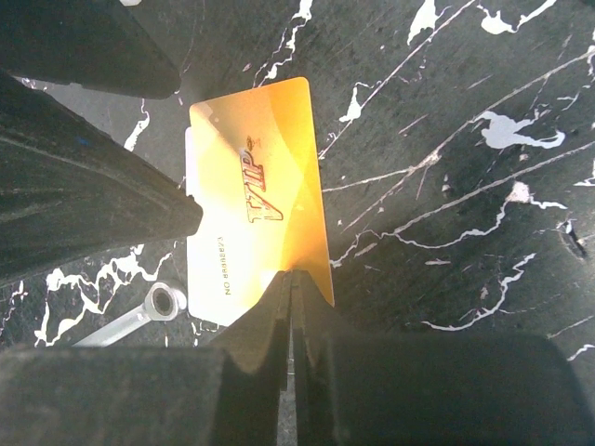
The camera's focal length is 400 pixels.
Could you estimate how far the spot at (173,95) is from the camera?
174 mm
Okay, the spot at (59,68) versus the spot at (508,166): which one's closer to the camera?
The spot at (508,166)
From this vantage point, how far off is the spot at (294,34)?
143 mm
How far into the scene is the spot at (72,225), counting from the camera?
101 mm
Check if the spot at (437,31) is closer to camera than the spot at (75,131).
No
